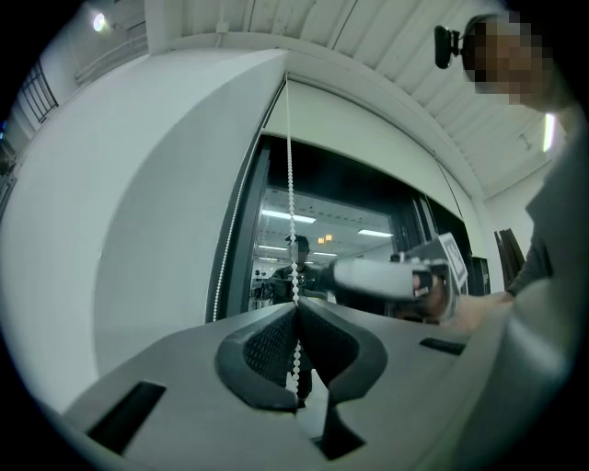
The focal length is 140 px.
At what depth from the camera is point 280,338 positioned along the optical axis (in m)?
0.076

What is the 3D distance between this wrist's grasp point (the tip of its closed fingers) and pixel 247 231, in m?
0.217

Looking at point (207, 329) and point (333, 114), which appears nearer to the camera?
point (207, 329)

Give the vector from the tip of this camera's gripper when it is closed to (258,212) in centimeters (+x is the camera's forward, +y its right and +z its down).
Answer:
(19.5, -9.0, -10.2)

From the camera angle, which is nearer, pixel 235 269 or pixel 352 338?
pixel 352 338

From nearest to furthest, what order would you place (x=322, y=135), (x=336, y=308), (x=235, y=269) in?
1. (x=336, y=308)
2. (x=235, y=269)
3. (x=322, y=135)

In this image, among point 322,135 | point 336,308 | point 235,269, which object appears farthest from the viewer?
point 322,135

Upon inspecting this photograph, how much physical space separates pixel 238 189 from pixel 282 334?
12.30 inches

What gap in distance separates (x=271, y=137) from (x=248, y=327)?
19.29 inches

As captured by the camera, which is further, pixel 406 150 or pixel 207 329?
pixel 406 150

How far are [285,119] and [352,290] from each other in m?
0.594

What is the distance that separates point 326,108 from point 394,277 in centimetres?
84.7

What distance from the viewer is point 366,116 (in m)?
0.695

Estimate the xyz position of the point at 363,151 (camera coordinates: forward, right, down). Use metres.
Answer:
(0.491, 0.284, -0.345)

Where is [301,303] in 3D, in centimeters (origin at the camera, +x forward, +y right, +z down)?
(9.7, 0.5, 5.1)

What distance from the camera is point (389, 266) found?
10.9cm

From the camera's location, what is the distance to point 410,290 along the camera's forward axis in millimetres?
98

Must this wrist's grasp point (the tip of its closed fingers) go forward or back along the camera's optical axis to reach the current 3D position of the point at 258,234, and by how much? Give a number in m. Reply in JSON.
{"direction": "forward", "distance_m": 0.179}

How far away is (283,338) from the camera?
3.15 inches

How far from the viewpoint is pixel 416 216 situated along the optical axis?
1.403ft

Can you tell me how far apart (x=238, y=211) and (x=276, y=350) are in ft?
0.922

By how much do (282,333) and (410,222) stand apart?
569 millimetres

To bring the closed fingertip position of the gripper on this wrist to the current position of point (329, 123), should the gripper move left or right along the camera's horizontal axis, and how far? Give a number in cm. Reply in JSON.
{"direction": "right", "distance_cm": 14.3}

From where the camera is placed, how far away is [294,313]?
0.096 metres

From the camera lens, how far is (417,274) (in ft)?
0.337

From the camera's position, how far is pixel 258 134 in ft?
1.249

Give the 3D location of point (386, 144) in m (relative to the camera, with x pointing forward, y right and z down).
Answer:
(0.597, 0.498, -0.488)
